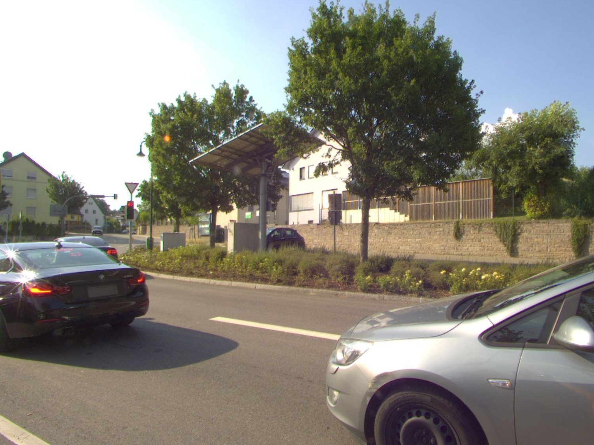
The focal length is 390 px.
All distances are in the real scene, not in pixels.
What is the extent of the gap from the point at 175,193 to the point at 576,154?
20462mm

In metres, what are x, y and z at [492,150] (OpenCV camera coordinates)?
(10.36, -3.68, 19.90)

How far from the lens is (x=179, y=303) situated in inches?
342

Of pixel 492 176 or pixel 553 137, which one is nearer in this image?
pixel 553 137

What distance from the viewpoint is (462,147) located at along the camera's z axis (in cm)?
900

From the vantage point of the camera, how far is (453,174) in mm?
10576

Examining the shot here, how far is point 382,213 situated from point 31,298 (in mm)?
27987

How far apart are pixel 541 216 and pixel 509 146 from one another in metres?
4.34

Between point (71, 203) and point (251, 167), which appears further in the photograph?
point (71, 203)

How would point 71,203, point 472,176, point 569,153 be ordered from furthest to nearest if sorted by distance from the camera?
point 71,203, point 472,176, point 569,153

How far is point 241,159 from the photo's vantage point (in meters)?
15.5

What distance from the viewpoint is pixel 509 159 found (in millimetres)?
19402

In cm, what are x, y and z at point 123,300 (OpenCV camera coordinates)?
(-245, 107, 565)

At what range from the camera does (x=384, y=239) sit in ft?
89.9

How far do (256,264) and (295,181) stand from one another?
32.0 m

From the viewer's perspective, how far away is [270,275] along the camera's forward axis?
11881 millimetres

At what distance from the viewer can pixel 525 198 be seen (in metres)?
21.4

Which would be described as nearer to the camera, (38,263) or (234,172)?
(38,263)

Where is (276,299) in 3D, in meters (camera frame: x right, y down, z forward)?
(-0.46, 1.72, 9.02)

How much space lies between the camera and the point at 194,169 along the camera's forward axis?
18208 millimetres

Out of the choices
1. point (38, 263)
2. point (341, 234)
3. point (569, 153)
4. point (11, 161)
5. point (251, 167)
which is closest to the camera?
point (38, 263)

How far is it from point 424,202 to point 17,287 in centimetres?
2584

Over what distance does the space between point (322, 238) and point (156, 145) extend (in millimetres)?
17368
